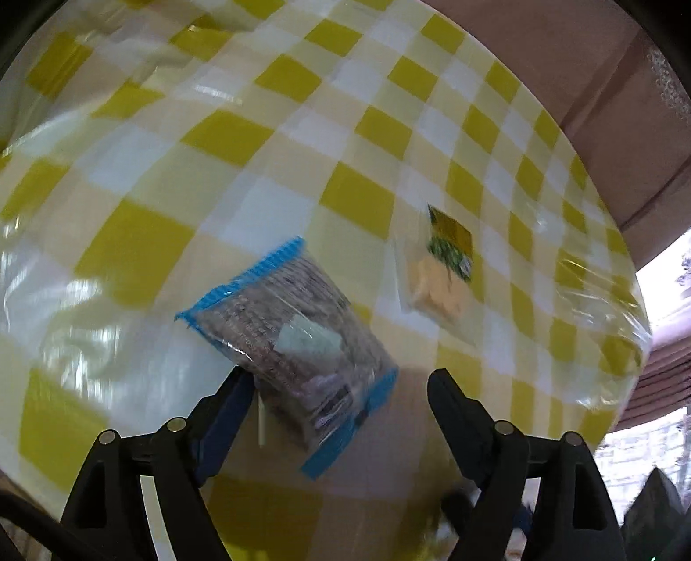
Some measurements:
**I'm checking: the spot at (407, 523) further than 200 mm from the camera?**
No

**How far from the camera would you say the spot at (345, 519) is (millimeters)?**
102 mm

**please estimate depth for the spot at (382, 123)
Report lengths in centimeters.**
24.9 cm

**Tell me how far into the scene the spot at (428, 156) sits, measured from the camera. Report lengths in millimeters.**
265 mm

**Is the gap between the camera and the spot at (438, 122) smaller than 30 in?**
Yes

